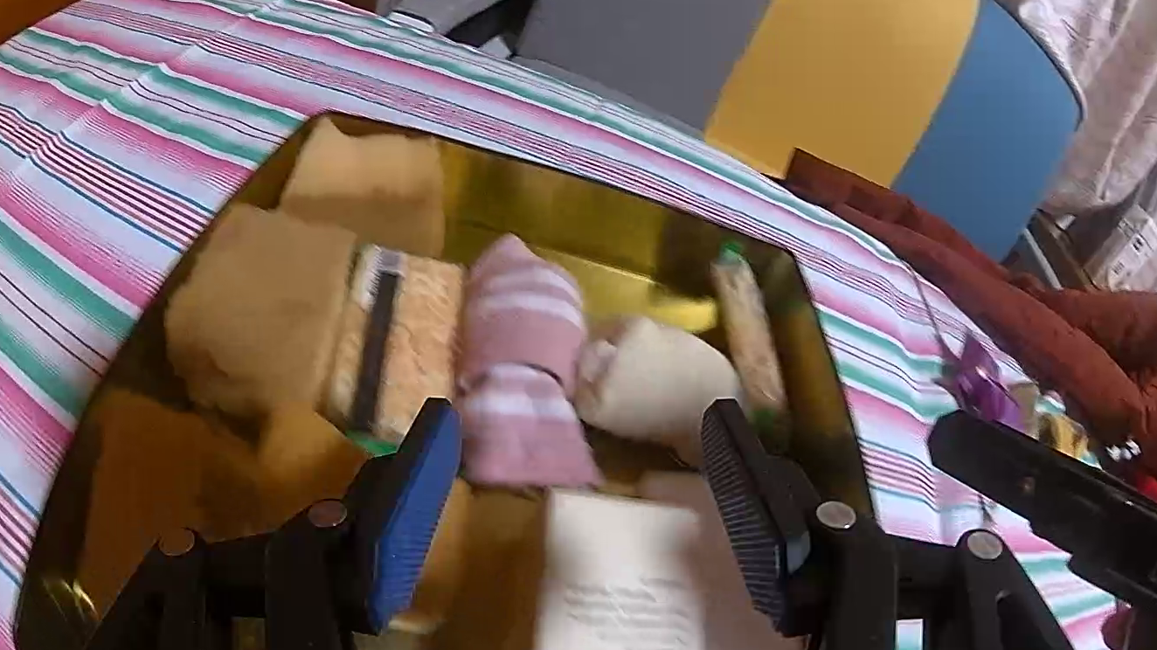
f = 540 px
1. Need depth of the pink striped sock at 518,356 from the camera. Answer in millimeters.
The camera sees the pink striped sock at 518,356 at a depth of 197 millimeters.
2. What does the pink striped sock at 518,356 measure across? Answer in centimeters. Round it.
The real width of the pink striped sock at 518,356 is roughly 5 centimeters.
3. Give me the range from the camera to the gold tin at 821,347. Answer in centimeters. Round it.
In camera coordinates, the gold tin at 821,347 has a depth of 24 centimeters.
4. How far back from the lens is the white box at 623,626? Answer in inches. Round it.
The white box at 623,626 is at a depth of 5 inches.
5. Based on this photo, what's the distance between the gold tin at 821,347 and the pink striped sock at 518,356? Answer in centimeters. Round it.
The gold tin at 821,347 and the pink striped sock at 518,356 are 15 centimeters apart.
